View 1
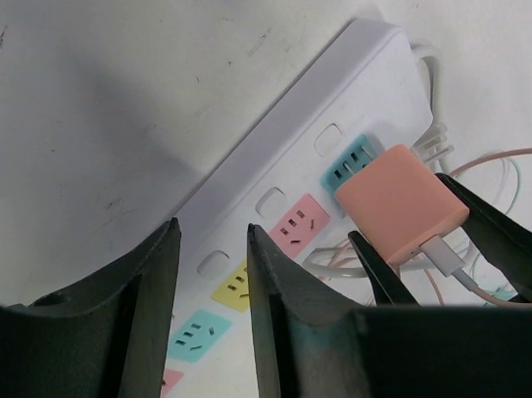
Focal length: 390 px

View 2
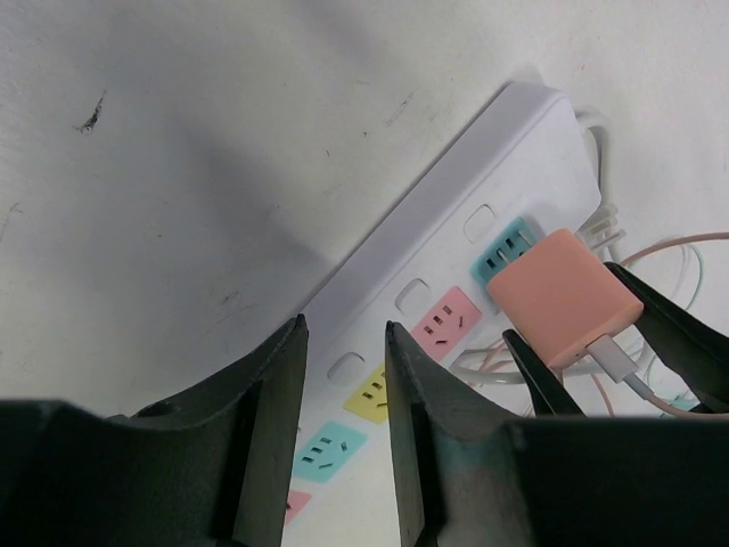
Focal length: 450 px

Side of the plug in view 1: right.
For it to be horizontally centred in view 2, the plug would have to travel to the left.
